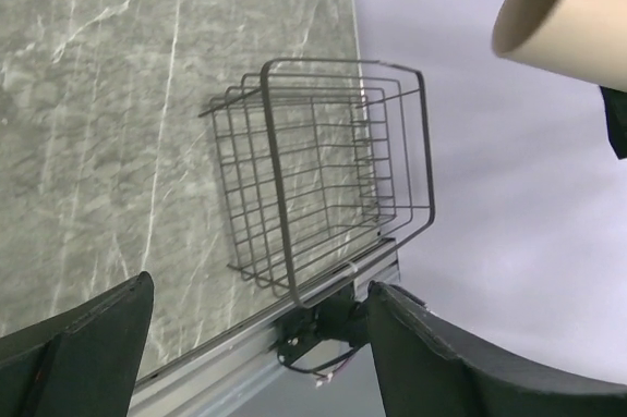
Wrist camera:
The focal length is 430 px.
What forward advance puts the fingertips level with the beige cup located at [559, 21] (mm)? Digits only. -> 207
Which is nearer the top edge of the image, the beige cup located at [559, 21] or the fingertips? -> the beige cup located at [559, 21]
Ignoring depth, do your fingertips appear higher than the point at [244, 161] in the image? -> no
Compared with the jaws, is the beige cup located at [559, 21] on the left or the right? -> right
